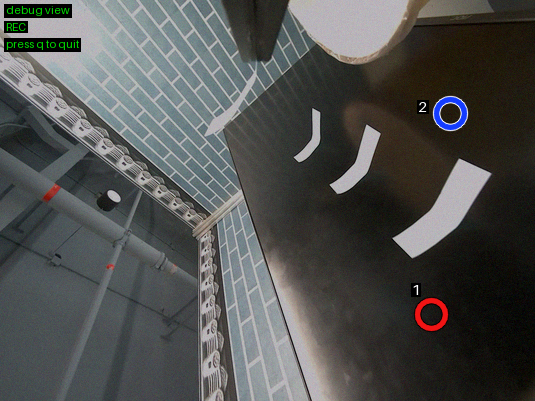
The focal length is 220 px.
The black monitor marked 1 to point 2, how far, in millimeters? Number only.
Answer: 176
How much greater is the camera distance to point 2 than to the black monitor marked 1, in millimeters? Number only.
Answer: 69
